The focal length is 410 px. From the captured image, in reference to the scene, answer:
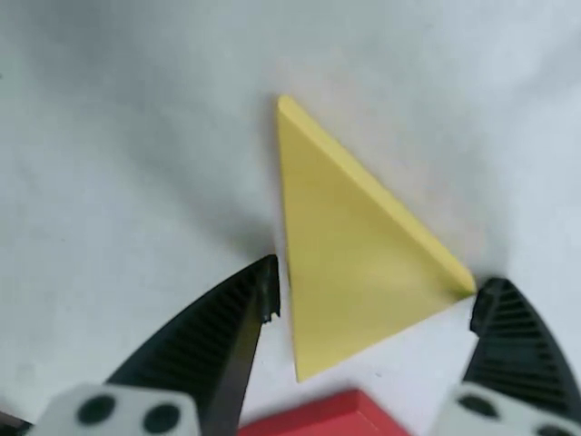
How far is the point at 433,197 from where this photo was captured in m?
0.108

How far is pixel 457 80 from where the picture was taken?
0.092 meters

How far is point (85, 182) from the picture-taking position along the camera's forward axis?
123 millimetres

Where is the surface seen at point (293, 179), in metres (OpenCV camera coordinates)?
(-0.002, -0.011, 0.112)

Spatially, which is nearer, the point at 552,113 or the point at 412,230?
the point at 552,113

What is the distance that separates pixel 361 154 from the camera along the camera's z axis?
0.345ft

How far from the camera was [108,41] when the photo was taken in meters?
0.099

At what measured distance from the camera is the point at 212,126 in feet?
0.351

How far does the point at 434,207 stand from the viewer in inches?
4.32

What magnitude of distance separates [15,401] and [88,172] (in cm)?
15.4

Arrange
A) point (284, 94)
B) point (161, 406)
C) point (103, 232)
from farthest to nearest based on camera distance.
1. point (103, 232)
2. point (284, 94)
3. point (161, 406)

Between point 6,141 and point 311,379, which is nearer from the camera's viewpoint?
point 6,141

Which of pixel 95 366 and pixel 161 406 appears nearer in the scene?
pixel 161 406

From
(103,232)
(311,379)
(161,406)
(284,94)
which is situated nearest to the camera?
(161,406)

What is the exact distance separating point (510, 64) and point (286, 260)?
0.077 meters

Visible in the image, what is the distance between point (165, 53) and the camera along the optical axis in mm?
99

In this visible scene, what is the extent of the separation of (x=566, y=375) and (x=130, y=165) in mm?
119

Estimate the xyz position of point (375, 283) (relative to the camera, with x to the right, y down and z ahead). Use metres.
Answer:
(0.023, 0.020, 0.126)

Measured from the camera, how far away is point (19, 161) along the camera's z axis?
4.82 inches

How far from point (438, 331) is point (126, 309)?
0.110 metres

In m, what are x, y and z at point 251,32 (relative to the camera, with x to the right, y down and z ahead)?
(-0.011, -0.042, 0.093)

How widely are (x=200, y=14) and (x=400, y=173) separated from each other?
0.200 ft

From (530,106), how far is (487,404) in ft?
0.210
